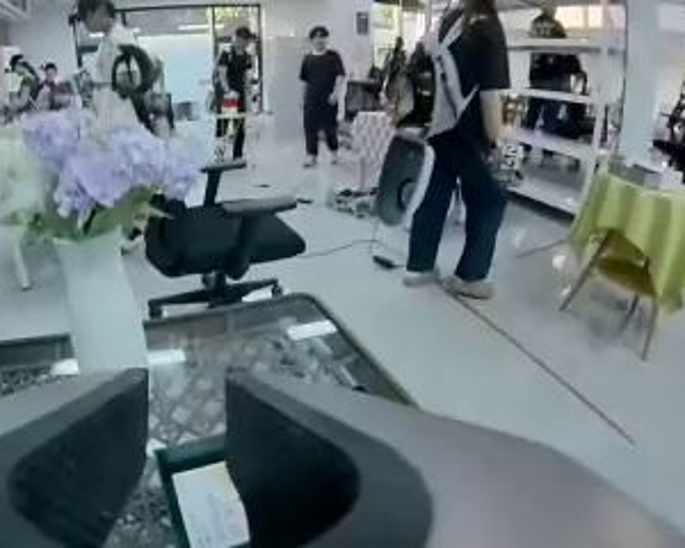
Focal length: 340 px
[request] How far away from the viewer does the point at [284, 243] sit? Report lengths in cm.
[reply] approximately 123.7 cm
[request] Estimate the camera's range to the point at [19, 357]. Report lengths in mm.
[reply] approximately 374 mm
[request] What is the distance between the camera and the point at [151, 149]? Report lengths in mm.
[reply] approximately 223 mm
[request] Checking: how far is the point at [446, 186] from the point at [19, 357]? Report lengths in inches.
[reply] approximately 71.4 in
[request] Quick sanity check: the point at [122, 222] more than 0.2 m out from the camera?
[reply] yes
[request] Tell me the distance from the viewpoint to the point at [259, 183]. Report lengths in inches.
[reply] approximately 136.3 in
